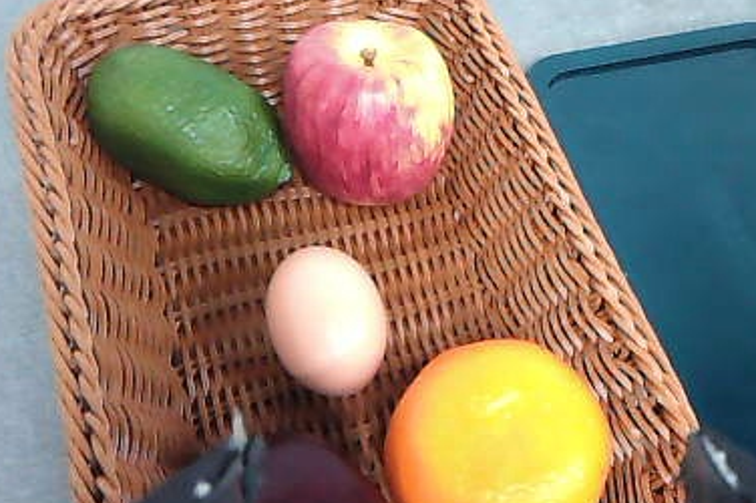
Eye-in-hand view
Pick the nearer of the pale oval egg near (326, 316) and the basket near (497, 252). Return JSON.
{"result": "pale oval egg"}
